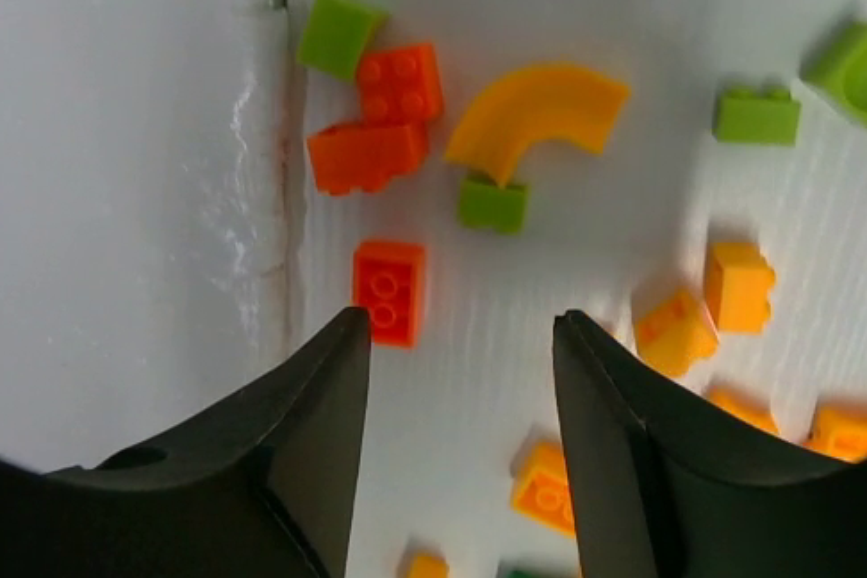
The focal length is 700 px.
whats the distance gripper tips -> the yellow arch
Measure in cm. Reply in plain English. Measured from the fingertips, the yellow arch is 5.3 cm away.
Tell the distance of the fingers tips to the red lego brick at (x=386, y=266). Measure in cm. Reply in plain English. The straight-line distance between the gripper tips and the red lego brick at (x=386, y=266) is 2.9 cm.
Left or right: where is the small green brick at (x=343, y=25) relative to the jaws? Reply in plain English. To center on the small green brick at (x=343, y=25), the arm must translate left.
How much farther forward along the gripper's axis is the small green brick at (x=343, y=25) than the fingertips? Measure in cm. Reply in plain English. To be level with the small green brick at (x=343, y=25), the gripper must still advance 4.8 cm.
